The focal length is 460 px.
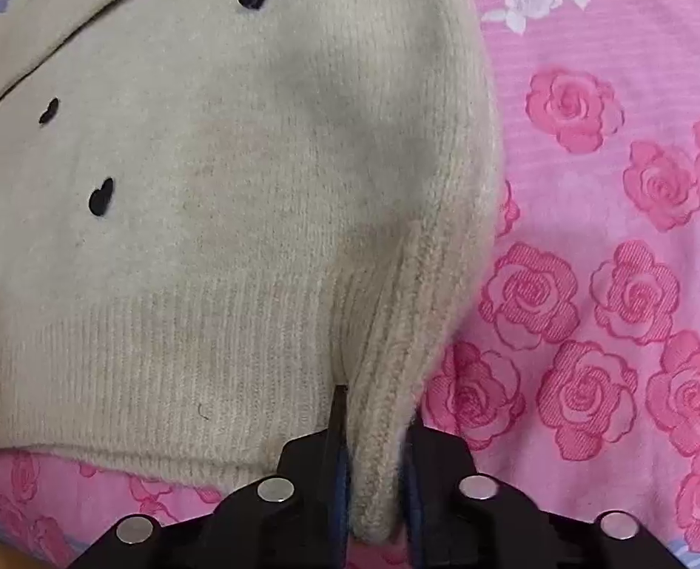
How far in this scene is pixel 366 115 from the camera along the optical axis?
148 millimetres

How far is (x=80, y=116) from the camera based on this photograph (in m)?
0.225

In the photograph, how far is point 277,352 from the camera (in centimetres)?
14.1

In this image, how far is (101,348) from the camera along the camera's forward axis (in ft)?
0.553

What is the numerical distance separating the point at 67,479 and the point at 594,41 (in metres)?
0.289

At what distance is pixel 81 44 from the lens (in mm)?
258

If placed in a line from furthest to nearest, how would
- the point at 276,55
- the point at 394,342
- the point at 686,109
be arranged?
the point at 276,55, the point at 686,109, the point at 394,342

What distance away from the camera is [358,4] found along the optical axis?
0.166 m

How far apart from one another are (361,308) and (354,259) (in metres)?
0.017

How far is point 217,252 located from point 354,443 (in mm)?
90

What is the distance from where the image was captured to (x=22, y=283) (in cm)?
20.8

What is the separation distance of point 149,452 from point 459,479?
118 mm

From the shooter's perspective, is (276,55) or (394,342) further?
(276,55)

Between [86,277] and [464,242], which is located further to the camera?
[86,277]

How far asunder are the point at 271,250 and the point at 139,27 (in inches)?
7.91

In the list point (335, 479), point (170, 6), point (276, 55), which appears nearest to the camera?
point (335, 479)

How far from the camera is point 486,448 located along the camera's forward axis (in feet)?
0.399

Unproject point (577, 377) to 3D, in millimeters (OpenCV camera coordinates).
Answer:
(65, 27, 118)

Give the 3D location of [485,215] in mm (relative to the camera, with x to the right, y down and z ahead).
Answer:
(35, -18, 113)

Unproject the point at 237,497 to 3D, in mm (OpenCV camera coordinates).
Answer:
(-21, 39, 75)

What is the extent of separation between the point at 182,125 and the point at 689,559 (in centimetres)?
25.1

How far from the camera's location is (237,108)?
0.177m
